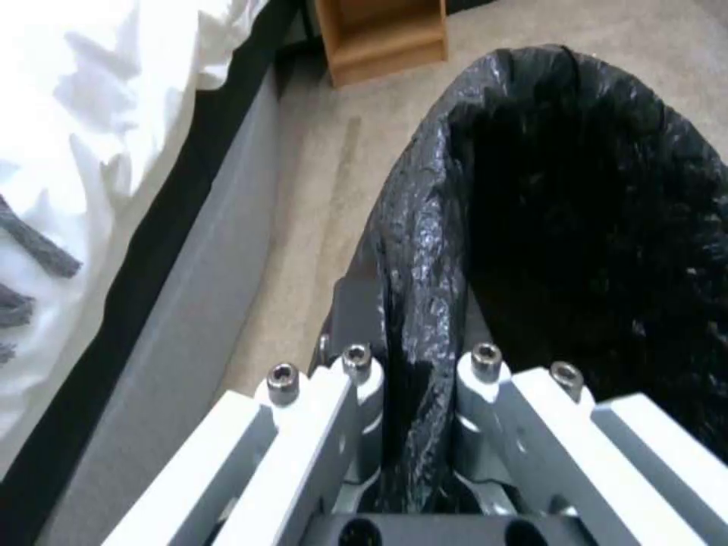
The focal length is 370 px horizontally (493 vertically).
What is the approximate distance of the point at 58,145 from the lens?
34.8cm

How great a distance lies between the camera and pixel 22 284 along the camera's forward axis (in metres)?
0.309

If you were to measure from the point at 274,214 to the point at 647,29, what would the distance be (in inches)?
43.13

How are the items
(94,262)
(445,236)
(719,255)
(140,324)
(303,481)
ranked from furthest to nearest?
(140,324) → (94,262) → (719,255) → (445,236) → (303,481)

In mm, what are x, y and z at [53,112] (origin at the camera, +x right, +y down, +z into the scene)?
(-294, -113, 350)

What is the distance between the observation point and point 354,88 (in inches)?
49.69

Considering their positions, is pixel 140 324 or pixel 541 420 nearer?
pixel 541 420

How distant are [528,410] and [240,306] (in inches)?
28.13

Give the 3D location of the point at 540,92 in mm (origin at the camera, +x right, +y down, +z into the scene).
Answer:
(73, -55, 151)

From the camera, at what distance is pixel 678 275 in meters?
0.179

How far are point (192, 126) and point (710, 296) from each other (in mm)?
685

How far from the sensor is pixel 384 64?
1252mm

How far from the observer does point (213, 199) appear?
693 millimetres

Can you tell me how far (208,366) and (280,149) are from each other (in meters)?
0.648

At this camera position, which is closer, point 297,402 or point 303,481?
point 303,481

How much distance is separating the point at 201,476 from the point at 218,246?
653mm

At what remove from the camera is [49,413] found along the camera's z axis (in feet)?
1.234

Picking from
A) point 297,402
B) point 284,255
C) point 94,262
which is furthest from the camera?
point 284,255

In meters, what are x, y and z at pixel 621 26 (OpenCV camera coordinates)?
(0.755, -0.535, 1.066)

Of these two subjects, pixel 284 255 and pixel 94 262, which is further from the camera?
pixel 284 255

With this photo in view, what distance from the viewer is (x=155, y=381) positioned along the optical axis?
20.65 inches

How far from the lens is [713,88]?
815 millimetres

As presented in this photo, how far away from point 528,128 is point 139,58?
1.581 ft
